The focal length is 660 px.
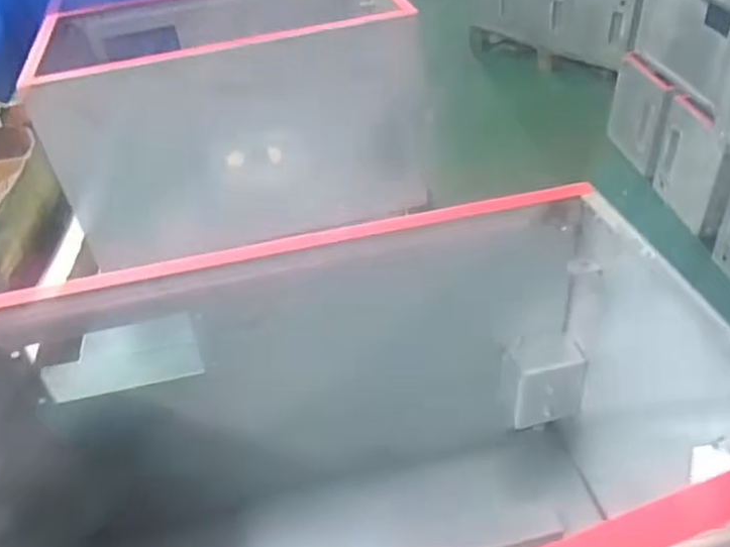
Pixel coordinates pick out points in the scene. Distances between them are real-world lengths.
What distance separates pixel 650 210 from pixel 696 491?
6.998 ft

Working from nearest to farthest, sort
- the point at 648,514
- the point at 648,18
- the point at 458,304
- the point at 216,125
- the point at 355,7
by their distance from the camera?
the point at 648,514 < the point at 458,304 < the point at 216,125 < the point at 355,7 < the point at 648,18

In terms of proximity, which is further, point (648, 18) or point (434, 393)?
point (648, 18)

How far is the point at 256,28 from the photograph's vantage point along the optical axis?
3.797 feet

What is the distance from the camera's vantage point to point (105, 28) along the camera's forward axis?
1.097 m

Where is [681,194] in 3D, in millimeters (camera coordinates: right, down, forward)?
(945, -237, 1969)

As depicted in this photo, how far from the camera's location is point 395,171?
103.2 centimetres

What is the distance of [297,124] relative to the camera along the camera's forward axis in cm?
97.9

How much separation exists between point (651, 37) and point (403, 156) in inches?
58.15

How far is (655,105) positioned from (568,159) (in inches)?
17.04

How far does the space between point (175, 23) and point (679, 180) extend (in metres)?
1.533

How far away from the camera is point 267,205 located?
1.006 m

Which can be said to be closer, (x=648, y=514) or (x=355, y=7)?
(x=648, y=514)

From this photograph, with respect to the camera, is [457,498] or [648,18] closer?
[457,498]

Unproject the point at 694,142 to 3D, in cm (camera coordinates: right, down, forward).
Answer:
(94.2, -37.4, 188.4)

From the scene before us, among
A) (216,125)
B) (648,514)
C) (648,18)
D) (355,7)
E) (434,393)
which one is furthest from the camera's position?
(648,18)

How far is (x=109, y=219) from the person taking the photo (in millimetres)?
953

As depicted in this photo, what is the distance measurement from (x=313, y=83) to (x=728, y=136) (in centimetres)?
128.3

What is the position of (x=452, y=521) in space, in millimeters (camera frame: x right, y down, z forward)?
(100, 282, 747)

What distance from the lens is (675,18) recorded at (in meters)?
1.958

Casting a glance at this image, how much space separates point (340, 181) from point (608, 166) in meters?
1.600

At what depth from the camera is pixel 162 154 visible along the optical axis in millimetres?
948

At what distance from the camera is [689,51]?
1914 mm
